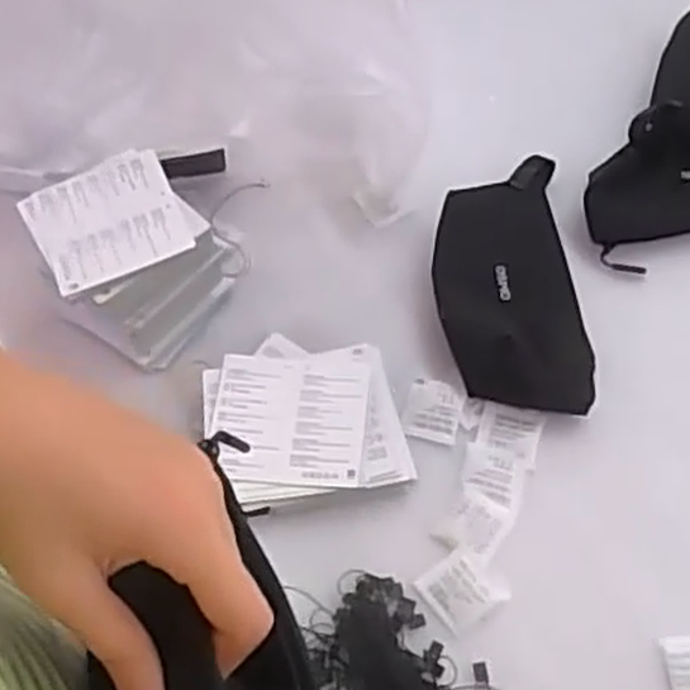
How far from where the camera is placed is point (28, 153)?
716mm

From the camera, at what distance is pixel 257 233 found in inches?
28.48

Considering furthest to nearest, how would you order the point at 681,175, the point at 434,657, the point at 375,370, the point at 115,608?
the point at 681,175 > the point at 375,370 > the point at 434,657 > the point at 115,608

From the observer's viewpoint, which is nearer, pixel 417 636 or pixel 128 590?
pixel 128 590

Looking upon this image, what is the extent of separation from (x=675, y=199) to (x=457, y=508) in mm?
299

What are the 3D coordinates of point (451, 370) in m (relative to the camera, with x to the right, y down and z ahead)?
(0.073, 0.017, 0.642)

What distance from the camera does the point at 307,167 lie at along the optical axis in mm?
746

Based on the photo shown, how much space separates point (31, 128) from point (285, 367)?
11.26 inches

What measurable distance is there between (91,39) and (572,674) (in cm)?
51.7

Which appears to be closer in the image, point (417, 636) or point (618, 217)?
point (417, 636)

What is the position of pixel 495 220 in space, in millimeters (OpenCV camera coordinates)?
(111, -91, 677)

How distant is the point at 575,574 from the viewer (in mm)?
557

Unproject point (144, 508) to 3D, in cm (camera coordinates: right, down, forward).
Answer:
(-6.3, 5.1, 29.3)

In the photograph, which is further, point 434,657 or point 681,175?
point 681,175

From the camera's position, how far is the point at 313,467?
0.589 m

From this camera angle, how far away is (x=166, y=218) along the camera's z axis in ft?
1.999

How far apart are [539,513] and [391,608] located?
10.9 cm

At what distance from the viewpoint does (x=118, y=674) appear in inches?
12.23

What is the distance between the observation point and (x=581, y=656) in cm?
53.7

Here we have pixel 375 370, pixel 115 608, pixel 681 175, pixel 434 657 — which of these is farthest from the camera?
pixel 681 175

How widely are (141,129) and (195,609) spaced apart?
1.495 ft

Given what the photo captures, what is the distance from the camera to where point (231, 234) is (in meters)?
0.714

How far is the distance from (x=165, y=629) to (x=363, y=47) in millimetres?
560
